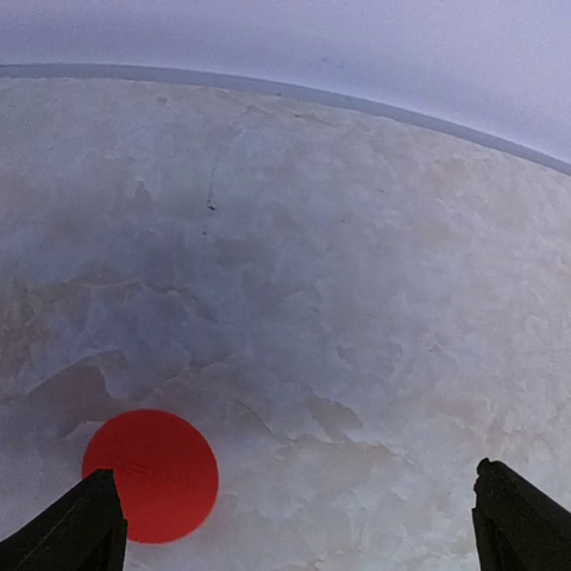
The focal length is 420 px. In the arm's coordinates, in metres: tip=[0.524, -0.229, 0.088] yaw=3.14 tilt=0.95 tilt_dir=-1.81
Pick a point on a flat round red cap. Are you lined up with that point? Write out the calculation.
Flat round red cap: at (150, 475)
Going straight down, the gripper lands at: (241, 487)
Gap right in the image ≈ -0.037 m
Gap up in the image ≈ 0.004 m
Image right, in the arm's axes = (cos(yaw), sin(yaw)) = (cos(3.14), sin(3.14)) = (-1.000, 0.002)
Image up, in the arm's axes = (-sin(yaw), cos(yaw)) = (-0.002, -1.000)
Move = gap right × image right + gap up × image up = -0.037 × (-1.000, 0.002) + 0.004 × (-0.002, -1.000) = (0.037, -0.004) m
Goal = tip + move = (0.524, -0.229) + (0.037, -0.004) = (0.561, -0.233) m
Length of the move = √(0.037² + (-0.004)²) = 0.037 m
Lined up (within 0.02 m)? 0.037 ≥ 0.02, so no
